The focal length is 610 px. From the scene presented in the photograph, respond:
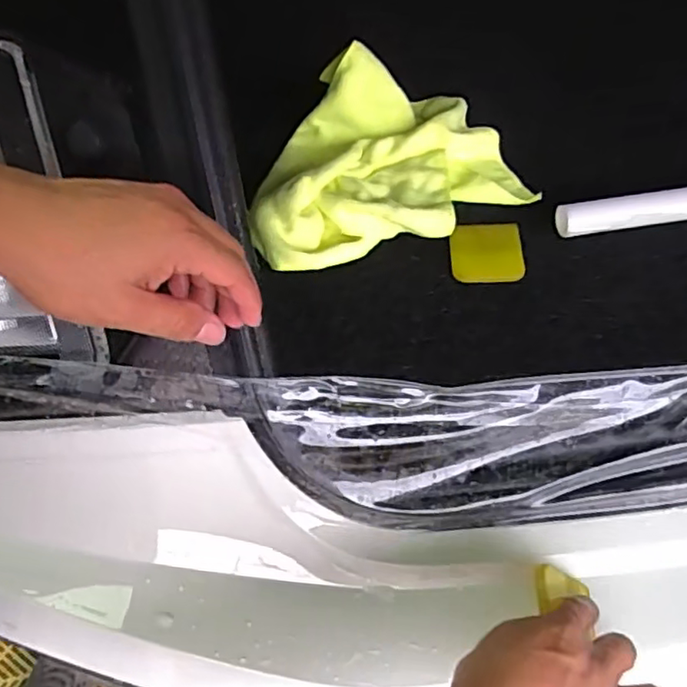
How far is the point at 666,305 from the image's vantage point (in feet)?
1.72

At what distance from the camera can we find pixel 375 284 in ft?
1.85

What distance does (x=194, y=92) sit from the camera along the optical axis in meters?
0.35

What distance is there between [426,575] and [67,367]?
0.29 metres

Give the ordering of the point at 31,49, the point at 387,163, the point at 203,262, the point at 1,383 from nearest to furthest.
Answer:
the point at 203,262, the point at 31,49, the point at 1,383, the point at 387,163

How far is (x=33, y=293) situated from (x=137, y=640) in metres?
0.26

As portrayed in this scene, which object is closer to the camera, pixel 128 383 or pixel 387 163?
pixel 128 383

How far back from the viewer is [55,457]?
430 millimetres

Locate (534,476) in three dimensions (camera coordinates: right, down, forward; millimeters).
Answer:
(138, 96, 438)

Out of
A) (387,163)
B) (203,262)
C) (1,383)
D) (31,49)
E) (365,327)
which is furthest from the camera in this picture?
(387,163)

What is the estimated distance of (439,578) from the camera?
0.44 meters

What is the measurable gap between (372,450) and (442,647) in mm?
142

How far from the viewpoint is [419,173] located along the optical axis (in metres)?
0.61

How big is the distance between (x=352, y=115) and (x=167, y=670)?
21.70 inches

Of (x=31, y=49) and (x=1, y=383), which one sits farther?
(x=1, y=383)

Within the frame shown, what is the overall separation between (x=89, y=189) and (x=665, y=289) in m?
0.48

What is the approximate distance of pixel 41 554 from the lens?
0.44m

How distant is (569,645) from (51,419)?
0.36 metres

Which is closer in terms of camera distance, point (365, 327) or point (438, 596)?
point (438, 596)

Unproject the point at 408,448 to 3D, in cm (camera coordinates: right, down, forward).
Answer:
(4.6, 7.4, 43.1)

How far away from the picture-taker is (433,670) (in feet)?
1.35

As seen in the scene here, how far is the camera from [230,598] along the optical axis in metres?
0.43

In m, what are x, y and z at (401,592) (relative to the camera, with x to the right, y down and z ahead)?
(0.042, 0.180, 0.440)
